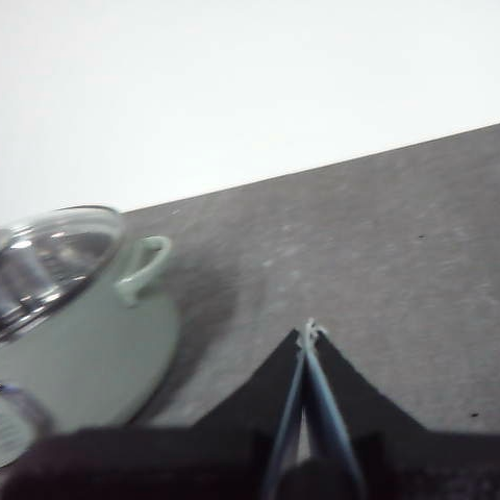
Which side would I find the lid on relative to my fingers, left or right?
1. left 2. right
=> 1
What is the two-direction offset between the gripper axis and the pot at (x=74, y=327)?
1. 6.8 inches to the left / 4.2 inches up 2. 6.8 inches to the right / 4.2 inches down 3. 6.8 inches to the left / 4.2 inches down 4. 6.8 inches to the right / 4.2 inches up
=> 3
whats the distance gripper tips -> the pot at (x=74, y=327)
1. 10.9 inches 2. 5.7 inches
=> 1
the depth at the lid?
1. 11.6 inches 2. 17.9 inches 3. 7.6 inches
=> 2
